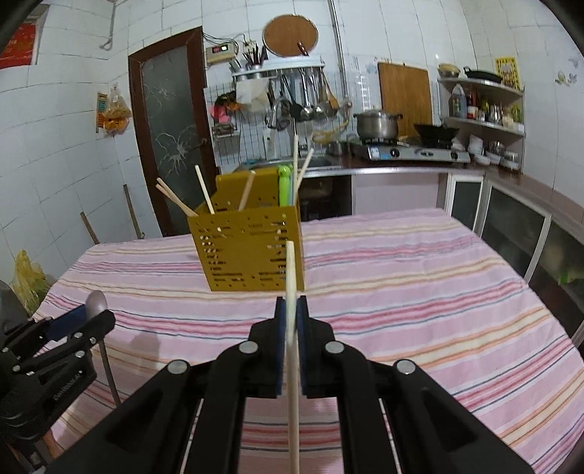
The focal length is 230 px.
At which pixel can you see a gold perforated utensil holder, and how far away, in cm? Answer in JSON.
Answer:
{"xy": [251, 251], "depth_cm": 31.2}

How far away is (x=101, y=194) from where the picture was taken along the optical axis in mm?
1260

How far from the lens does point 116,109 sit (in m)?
1.14

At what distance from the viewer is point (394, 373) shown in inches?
2.39

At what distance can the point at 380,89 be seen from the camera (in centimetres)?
130.7

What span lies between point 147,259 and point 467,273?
2.065ft

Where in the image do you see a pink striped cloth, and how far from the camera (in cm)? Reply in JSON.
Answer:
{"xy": [420, 277], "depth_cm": 31.1}

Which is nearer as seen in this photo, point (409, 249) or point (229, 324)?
point (229, 324)

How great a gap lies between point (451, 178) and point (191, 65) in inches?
71.56

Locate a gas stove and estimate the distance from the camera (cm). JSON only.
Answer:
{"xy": [413, 152], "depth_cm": 104.7}

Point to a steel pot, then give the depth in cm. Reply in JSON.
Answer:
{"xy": [377, 124], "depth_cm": 107.3}

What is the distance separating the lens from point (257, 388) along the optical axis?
0.202 ft

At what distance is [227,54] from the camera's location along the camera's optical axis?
1.14 metres

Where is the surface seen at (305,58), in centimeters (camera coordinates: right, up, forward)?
(9.0, 117.9, 119.0)

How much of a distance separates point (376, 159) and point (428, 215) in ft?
2.23

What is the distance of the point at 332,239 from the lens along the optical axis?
0.44 m

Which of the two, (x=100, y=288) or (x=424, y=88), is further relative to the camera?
(x=424, y=88)

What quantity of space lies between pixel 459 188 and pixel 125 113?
7.712ft

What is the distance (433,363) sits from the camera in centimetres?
18.5

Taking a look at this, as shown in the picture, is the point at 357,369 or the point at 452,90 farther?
the point at 452,90

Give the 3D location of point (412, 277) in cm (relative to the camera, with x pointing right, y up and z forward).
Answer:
(18.3, -6.1, 31.4)

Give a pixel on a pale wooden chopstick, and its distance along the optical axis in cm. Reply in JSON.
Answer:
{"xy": [291, 266], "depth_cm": 14.2}
